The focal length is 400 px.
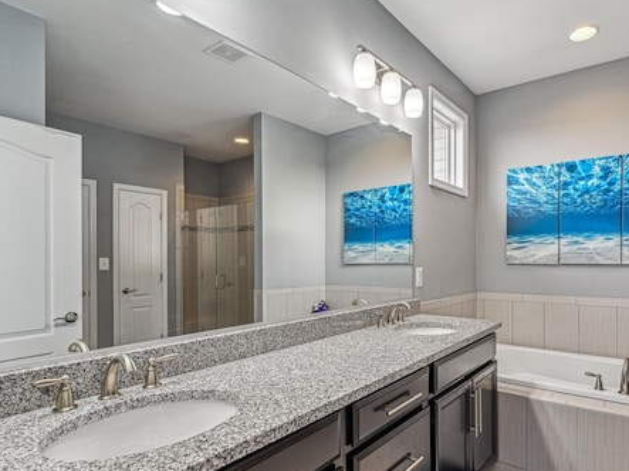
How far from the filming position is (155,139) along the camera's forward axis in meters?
1.26

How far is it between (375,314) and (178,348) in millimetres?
1121

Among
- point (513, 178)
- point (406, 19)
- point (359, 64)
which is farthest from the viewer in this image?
point (513, 178)

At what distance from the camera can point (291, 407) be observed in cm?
91

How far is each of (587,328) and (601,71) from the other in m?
1.82

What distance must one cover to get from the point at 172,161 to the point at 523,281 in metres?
2.69

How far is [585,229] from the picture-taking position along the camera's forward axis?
2622mm

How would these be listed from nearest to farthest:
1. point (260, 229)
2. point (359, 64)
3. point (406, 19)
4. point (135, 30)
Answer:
point (135, 30), point (260, 229), point (359, 64), point (406, 19)

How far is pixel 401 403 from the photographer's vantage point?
4.12 ft

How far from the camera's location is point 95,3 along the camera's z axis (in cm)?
116

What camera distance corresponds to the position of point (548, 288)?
2793 millimetres

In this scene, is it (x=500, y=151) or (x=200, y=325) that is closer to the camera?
(x=200, y=325)

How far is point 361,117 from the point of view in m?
2.06

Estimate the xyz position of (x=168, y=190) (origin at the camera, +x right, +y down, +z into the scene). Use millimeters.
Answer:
(-429, -129, 1269)

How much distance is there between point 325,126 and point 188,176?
2.62ft

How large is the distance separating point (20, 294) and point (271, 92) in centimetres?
107

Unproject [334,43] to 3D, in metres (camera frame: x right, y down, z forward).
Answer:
(0.10, -0.88, 1.90)

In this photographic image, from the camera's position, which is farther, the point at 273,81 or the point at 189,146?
the point at 273,81

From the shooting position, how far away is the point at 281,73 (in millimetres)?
1639

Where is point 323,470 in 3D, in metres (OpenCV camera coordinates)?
(0.02, 0.59, 0.96)

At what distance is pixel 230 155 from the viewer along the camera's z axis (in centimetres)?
146

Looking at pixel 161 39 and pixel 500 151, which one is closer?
pixel 161 39

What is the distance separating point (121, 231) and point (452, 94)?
2538 mm
